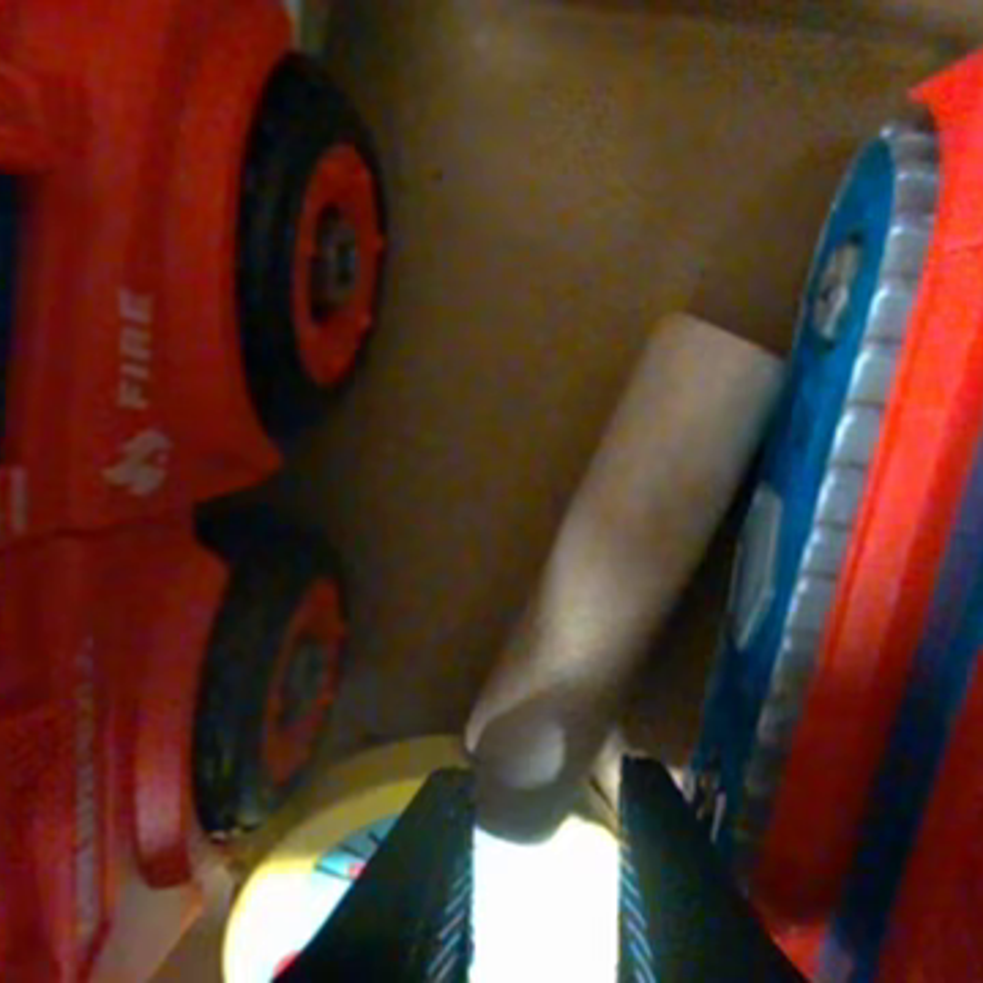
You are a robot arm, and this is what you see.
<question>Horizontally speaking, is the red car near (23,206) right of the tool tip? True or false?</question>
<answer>false</answer>
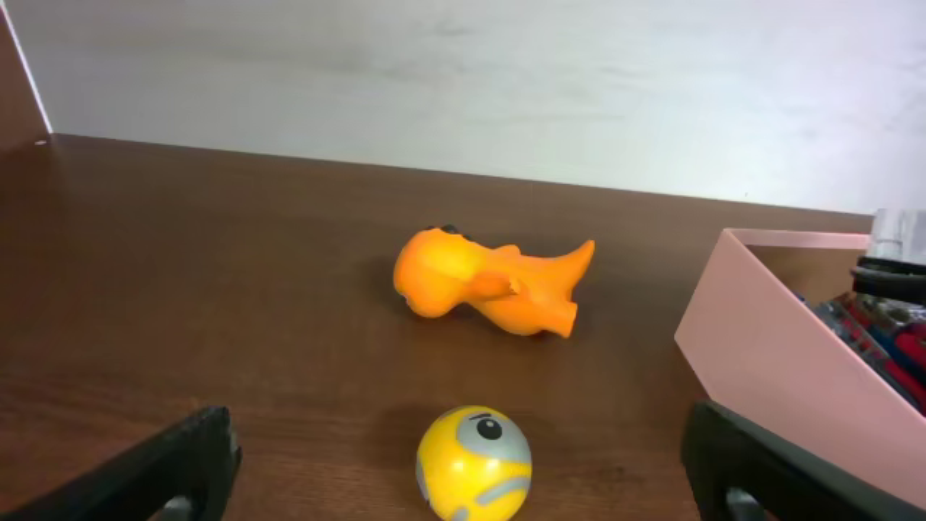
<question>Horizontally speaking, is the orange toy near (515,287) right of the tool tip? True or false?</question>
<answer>true</answer>
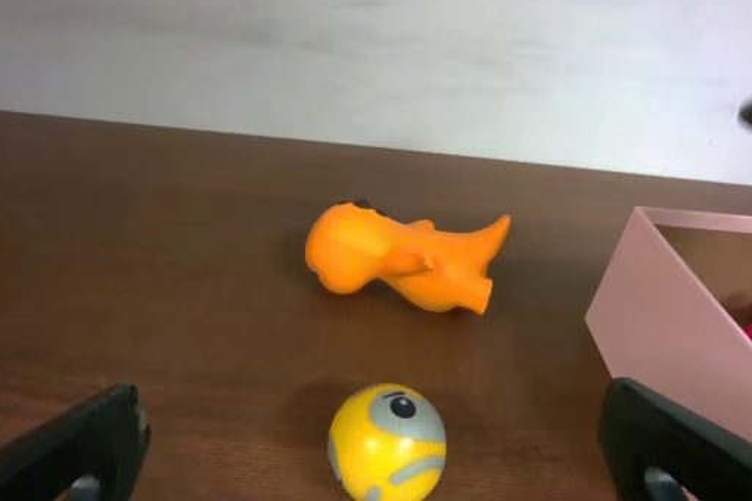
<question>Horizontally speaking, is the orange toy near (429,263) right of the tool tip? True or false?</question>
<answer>true</answer>
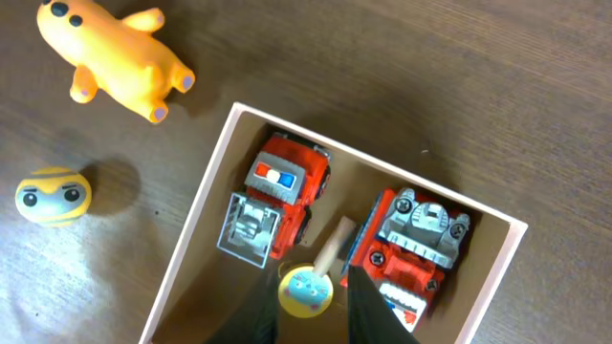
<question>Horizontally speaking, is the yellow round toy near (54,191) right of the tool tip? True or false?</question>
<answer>false</answer>
